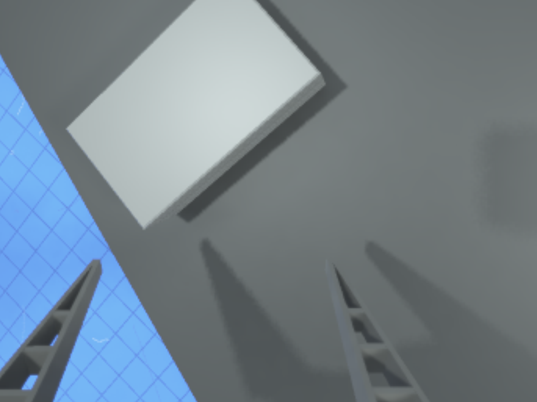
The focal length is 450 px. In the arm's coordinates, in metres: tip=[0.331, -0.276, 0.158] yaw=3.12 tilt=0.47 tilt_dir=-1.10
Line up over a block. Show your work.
Block: at (194, 102)
Where the gripper would land: (252, 227)
Offset right in the image ≈ -0.015 m
Offset up in the image ≈ 0.058 m
Image right, in the arm's axes = (cos(yaw), sin(yaw)) = (cos(3.12), sin(3.12)) = (-1.000, 0.022)
Image up, in the arm's axes = (-sin(yaw), cos(yaw)) = (-0.022, -1.000)
Move = offset right × image right + offset up × image up = -0.015 × (-1.000, 0.022) + 0.058 × (-0.022, -1.000) = (0.014, -0.058) m
Target = tip + move = (0.331, -0.276) + (0.014, -0.058) = (0.345, -0.334) m
Length of the move = √(0.014² + (-0.058)²) = 0.060 m
Lined up before moving (within 0.02 m)? 0.060 ≥ 0.02, so no
